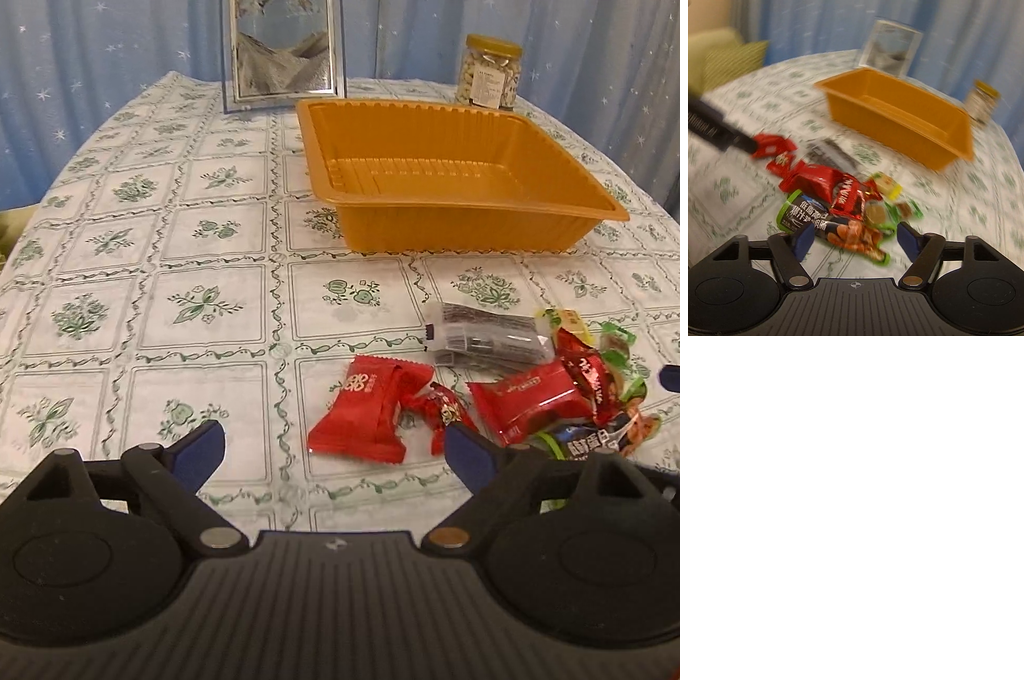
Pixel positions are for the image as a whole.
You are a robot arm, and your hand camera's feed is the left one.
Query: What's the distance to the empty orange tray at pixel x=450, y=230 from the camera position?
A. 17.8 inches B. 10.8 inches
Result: B. 10.8 inches
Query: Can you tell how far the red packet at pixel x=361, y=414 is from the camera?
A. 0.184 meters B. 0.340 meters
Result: A. 0.184 meters
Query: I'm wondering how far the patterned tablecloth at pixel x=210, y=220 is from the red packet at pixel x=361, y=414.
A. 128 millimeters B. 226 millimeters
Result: B. 226 millimeters
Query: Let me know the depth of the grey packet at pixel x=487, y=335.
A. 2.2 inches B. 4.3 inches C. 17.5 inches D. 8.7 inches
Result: D. 8.7 inches
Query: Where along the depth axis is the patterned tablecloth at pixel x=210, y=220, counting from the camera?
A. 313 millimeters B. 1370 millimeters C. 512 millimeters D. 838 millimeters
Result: A. 313 millimeters
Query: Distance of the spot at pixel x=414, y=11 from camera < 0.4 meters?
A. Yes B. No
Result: B. No
